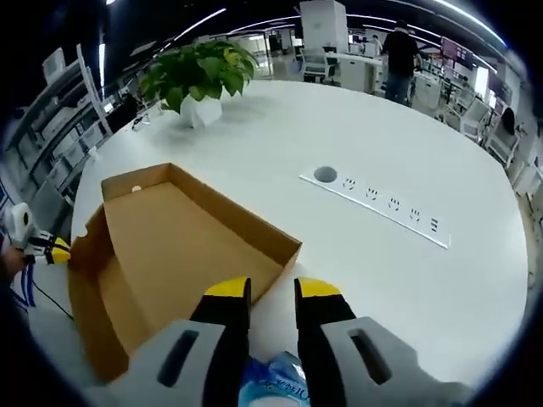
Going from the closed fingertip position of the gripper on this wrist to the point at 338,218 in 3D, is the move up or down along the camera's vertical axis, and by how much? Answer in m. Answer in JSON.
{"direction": "up", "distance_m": 0.029}

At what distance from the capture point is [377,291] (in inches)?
6.51

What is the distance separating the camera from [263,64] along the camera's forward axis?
4222mm

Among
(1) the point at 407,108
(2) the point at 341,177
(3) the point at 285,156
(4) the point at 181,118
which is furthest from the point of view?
(4) the point at 181,118

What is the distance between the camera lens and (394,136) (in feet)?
1.177

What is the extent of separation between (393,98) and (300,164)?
8.012ft

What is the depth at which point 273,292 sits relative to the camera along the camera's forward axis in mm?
188

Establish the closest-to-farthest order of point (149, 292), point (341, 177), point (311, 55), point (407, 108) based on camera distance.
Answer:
point (149, 292) < point (341, 177) < point (407, 108) < point (311, 55)

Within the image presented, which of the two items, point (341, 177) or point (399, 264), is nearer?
point (399, 264)

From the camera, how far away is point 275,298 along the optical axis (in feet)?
0.601

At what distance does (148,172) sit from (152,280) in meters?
0.220

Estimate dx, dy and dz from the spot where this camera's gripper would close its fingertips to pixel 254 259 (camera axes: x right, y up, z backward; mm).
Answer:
(-33, -15, -73)

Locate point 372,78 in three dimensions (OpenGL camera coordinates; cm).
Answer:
(169.3, 205.0, -213.1)

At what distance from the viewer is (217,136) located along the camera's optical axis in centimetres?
45.7

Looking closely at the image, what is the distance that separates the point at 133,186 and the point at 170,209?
0.107 metres

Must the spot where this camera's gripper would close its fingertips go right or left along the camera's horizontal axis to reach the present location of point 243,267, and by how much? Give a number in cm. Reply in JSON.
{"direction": "left", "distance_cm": 4.4}

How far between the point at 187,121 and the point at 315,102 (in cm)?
44.1

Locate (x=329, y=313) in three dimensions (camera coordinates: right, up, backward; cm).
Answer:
(2.7, -5.4, -6.9)

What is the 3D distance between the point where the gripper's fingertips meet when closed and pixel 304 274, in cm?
8.2

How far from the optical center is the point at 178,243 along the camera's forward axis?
0.196 meters

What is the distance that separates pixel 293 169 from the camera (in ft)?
1.053

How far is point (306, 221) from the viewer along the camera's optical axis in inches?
9.68

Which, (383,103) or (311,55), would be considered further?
(311,55)

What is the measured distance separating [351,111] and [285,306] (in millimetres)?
542

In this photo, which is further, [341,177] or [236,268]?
[341,177]

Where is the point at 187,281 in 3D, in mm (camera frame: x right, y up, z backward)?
(-87, -84, -156)

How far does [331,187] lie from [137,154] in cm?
65.7
